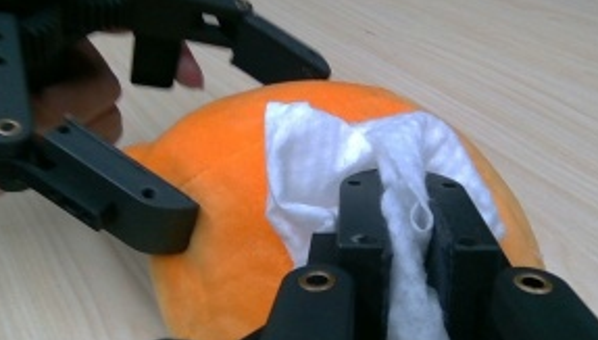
[request] Could you estimate how far the ball at (213, 238) is from the camera? No need to be exact.
[reply] 106 mm
[request] what is distance of the white wipe at (328, 161) to the camera
No need to be exact.
[reply] 105 mm
[request] How far from the camera would you say the point at (534, 157) is? No need to be exact.
[reply] 267 mm
[request] So how far away from us is the point at (378, 259) in this picture? No need to be exact.
[reply] 72 mm
